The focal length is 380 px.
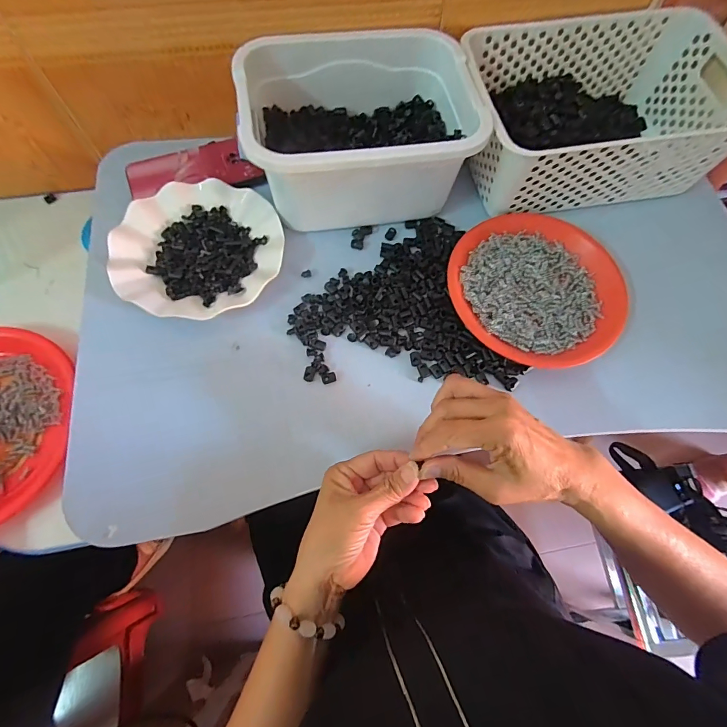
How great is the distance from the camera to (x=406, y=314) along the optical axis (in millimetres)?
433

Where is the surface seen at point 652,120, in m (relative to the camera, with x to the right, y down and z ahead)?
(0.399, -0.337, 0.531)

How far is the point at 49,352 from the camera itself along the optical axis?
1.441 ft

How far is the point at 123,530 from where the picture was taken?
33.6 cm

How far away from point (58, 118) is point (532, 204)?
1.895 ft

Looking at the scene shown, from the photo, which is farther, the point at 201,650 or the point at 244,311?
the point at 201,650

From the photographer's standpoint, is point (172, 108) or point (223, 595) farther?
point (223, 595)

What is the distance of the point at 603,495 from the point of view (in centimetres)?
29.2

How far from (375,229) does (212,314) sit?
22.0 cm

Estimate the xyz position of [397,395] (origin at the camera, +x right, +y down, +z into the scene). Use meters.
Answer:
(0.036, 0.034, 0.406)

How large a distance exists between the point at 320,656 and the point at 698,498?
0.781 metres

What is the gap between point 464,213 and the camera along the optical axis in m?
0.489

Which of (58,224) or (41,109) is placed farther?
(58,224)

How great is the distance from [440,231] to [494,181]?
0.081 metres

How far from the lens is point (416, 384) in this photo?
0.409 m

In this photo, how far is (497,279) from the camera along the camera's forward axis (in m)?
0.444

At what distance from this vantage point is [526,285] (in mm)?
445

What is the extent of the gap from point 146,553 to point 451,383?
885mm

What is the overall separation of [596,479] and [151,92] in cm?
61.7

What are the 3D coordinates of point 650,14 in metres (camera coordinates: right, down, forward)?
(0.345, -0.419, 0.460)

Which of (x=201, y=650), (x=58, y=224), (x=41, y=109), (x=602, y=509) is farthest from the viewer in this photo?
(x=201, y=650)

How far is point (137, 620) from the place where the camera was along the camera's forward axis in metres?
0.785

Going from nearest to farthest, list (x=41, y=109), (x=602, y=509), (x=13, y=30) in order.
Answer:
1. (x=602, y=509)
2. (x=13, y=30)
3. (x=41, y=109)
